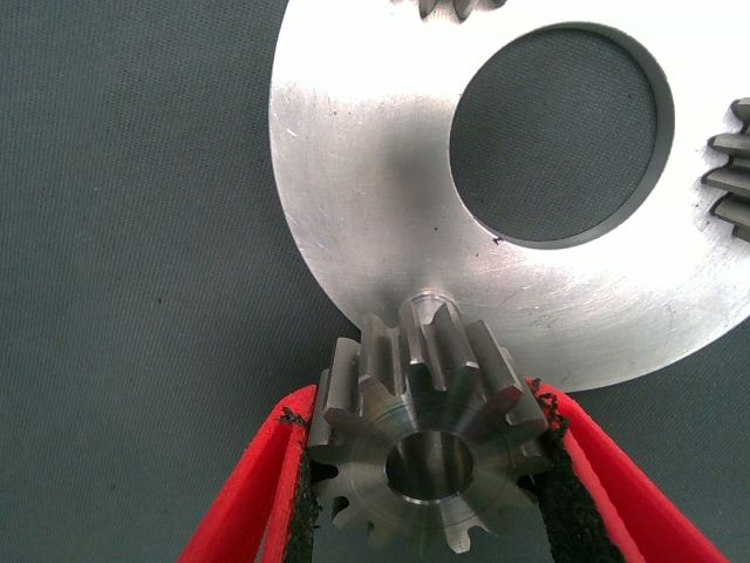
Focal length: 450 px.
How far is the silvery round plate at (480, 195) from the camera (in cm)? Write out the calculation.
Real size ≈ 10.6 cm
Edge pixels: (280, 195), (723, 195)
Size in pixels = 723 - 280 = 443 px
Depth = focal length * real size / size in pixels = 450 * 10.6 / 443 = 10.8 cm
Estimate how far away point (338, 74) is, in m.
0.102
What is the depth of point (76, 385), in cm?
14.6
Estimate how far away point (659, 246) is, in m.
0.111
